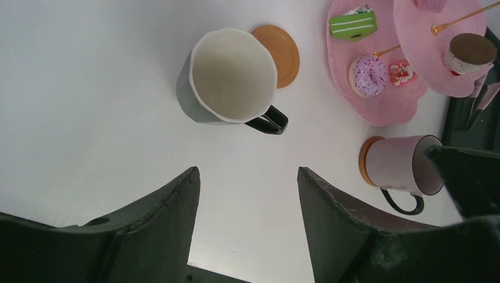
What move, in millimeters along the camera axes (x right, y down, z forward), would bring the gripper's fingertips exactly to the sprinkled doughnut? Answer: (187, -119, 248)
